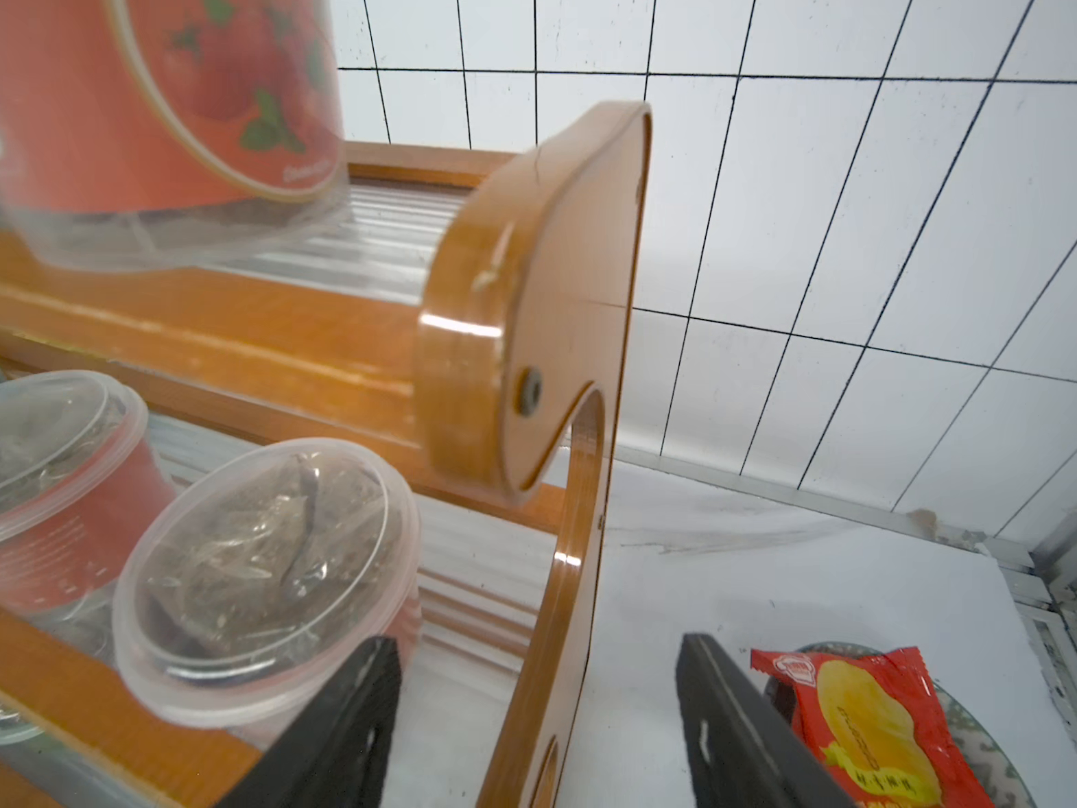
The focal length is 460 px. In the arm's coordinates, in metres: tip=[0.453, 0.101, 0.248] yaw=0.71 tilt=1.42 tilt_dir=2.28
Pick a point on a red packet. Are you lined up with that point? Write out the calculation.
Red packet: pixel (868, 715)
Where the gripper would land, going straight down: (543, 659)
Error right in the picture ≈ 0.168 m
Error up in the picture ≈ 0.056 m, ignoring height (the point only appears below the landing spot because of the viewpoint)
Picture right, in the arm's axes = (cos(yaw), sin(yaw)) = (cos(0.71), sin(0.71)) = (0.758, 0.652)
Picture up, in the arm's axes = (-sin(yaw), cos(yaw)) = (-0.652, 0.758)
Move = error right · picture right + error up · picture up = 0.168 · (0.758, 0.652) + 0.056 · (-0.652, 0.758) = (0.091, 0.152) m
New position = tip + move = (0.453, 0.101) + (0.091, 0.152) = (0.544, 0.253) m
Distance to move = √(0.091² + 0.152²) = 0.177 m
Lined up (within 0.02 m)? 0.177 ≥ 0.02, so no
